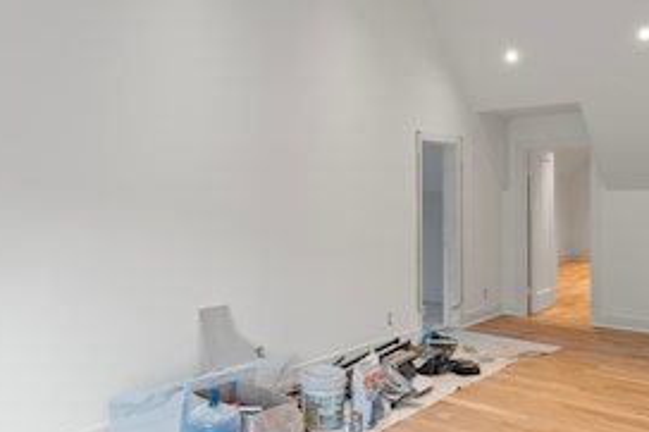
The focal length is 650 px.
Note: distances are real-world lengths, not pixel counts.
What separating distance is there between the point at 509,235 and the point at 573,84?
2034 millimetres

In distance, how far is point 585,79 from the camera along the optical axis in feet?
20.1

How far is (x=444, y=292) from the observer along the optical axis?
6897 millimetres

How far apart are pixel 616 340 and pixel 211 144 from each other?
455 cm

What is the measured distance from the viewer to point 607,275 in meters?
7.08

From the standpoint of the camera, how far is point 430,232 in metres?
7.47

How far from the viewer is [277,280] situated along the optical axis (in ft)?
15.6

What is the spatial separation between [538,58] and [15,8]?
469 centimetres

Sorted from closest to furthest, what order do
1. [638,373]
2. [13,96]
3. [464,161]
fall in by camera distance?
1. [13,96]
2. [638,373]
3. [464,161]

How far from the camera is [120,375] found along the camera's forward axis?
3.77 meters

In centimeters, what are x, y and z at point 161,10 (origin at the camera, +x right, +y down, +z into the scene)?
(-102, -128, 390)

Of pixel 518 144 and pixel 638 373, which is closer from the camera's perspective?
pixel 638 373

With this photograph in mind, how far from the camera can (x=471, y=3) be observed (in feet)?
19.8

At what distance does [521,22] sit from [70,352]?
4740 mm

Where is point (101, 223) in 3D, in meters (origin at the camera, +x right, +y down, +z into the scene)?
(-1.29, 0.03, 3.65)

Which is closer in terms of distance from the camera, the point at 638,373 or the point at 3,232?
the point at 3,232

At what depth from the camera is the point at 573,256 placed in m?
12.8

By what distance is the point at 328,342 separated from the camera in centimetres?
525

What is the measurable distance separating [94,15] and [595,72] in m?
4.50

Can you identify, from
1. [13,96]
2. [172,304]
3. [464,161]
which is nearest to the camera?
[13,96]

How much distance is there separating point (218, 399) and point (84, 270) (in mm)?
1041

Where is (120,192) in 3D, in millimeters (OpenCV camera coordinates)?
(-1208, -147, 3738)
